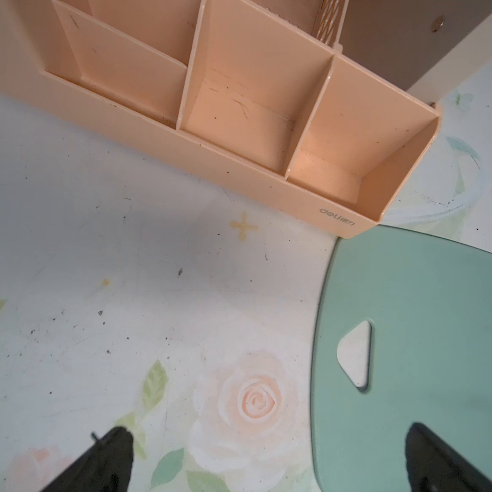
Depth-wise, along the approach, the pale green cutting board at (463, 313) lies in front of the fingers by 0.18 meters.
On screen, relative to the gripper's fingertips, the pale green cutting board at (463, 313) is higher.
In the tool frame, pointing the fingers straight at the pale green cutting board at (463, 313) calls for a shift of 0.20 meters to the right and 0.09 meters down.
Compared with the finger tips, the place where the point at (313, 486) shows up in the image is lower.
